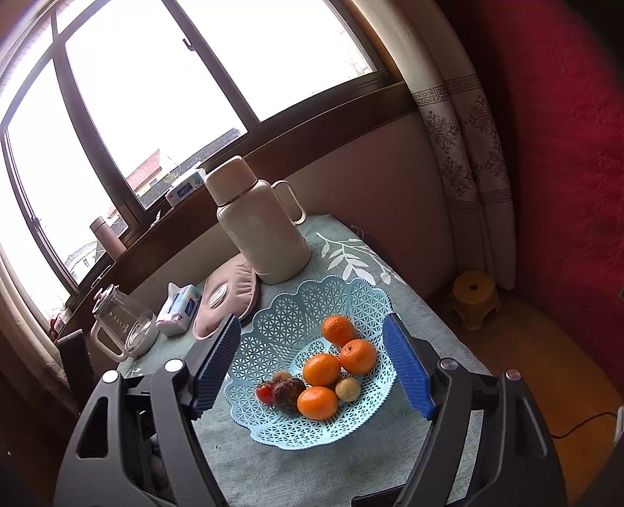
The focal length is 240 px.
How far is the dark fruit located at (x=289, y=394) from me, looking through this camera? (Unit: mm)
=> 227
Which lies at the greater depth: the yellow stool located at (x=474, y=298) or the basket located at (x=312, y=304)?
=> yellow stool
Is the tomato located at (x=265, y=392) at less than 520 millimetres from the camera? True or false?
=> true
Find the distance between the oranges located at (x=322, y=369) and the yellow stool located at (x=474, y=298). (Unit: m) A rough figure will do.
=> 0.86
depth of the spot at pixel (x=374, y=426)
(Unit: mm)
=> 180
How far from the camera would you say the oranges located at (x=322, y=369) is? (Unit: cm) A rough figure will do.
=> 23
